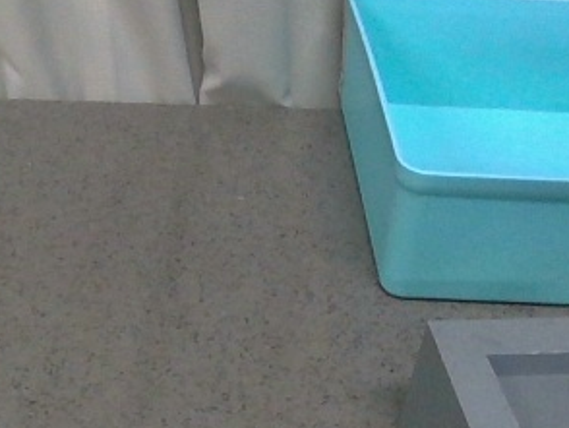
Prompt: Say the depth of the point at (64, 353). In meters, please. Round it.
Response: 0.42 meters

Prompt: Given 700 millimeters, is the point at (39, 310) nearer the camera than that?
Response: Yes

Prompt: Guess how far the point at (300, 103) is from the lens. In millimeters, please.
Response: 661 millimeters

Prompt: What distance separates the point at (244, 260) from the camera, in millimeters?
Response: 500 millimeters

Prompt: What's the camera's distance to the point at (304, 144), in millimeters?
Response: 614 millimeters

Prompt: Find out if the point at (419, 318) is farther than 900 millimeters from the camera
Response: No

